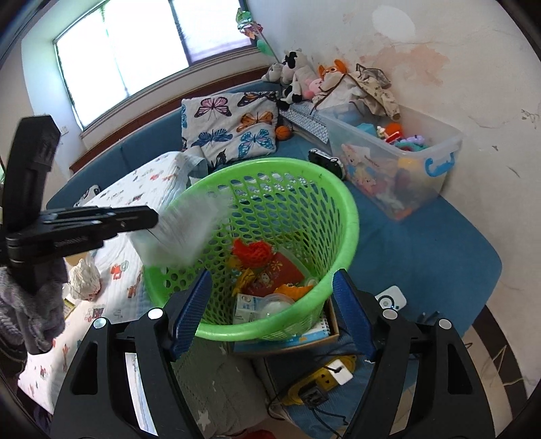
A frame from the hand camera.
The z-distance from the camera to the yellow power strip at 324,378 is 0.303 metres.
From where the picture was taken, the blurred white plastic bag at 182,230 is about 0.192 metres away.
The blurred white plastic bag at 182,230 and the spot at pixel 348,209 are 0.173 metres apart.
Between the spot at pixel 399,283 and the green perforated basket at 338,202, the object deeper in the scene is the spot at pixel 399,283.
